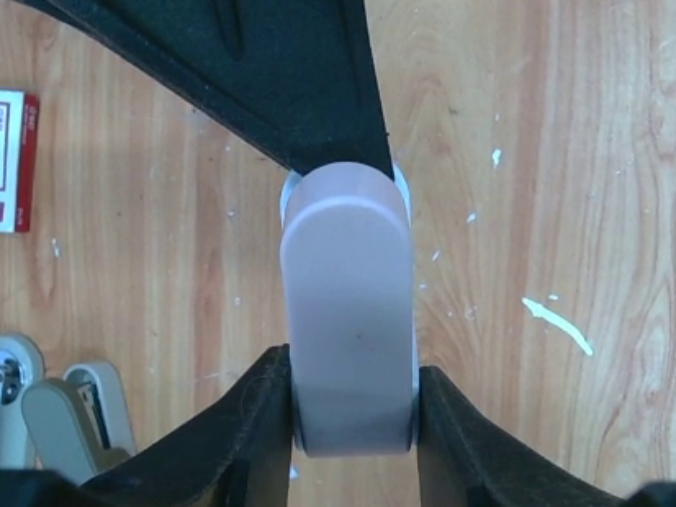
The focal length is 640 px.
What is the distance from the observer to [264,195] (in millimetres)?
290

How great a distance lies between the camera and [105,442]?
29.4 cm

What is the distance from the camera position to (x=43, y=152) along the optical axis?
0.328 m

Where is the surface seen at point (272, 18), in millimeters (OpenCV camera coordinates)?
(-11, -41, 113)

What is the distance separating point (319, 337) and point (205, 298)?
19.8 centimetres

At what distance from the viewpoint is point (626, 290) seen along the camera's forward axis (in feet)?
0.796

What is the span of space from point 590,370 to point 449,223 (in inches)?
3.20

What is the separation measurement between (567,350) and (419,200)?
0.280ft

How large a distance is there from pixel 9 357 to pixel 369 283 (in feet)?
0.937

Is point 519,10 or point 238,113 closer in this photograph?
point 238,113

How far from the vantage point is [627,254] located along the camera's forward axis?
0.797 feet

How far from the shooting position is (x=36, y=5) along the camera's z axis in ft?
0.442

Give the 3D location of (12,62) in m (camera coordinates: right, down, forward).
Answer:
(-0.165, -0.096, 0.334)

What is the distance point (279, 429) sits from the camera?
0.351 feet

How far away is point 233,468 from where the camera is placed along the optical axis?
0.267ft

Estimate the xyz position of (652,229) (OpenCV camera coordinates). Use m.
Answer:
(0.120, -0.009, 0.240)

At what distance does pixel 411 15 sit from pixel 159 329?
0.595 feet

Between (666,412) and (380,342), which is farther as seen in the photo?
(666,412)

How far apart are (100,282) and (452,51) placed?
19.6cm

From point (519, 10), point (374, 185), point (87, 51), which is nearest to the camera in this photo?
point (374, 185)

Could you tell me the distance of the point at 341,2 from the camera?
114 mm

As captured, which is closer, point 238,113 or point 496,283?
point 238,113

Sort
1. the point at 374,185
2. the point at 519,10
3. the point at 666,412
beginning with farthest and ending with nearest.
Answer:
the point at 519,10, the point at 666,412, the point at 374,185
